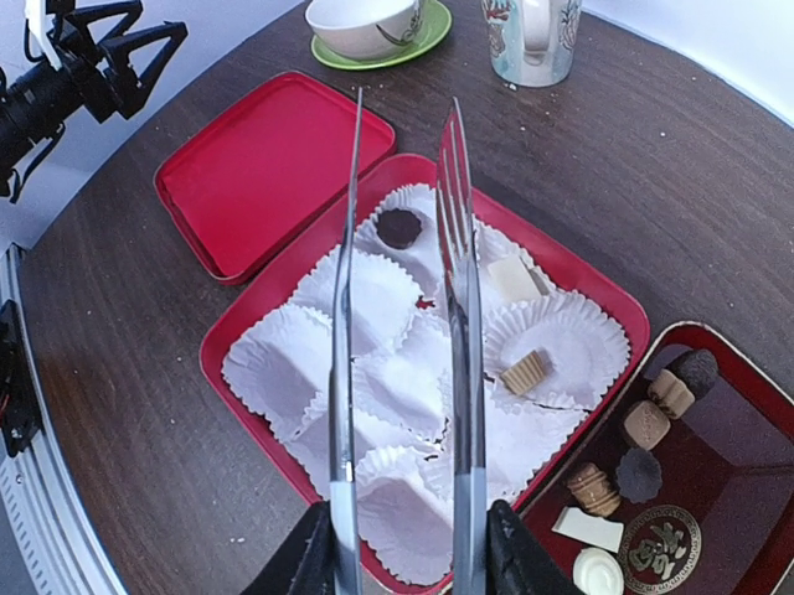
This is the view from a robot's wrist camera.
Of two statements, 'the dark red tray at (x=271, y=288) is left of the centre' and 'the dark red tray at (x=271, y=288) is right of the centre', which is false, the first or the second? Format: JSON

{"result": "the second"}

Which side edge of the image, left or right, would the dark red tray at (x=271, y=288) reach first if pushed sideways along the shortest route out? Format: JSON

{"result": "left"}

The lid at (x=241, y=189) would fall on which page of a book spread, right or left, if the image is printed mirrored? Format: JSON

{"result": "right"}

